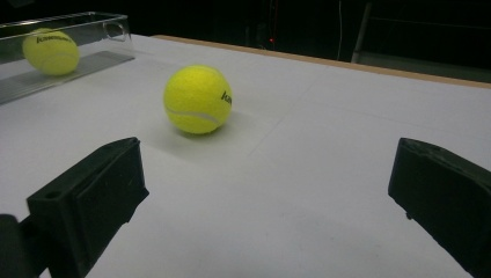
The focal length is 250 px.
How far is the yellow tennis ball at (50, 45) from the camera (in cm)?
33.9
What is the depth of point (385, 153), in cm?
22.9
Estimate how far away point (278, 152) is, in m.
0.230
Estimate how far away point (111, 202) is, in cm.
6.9
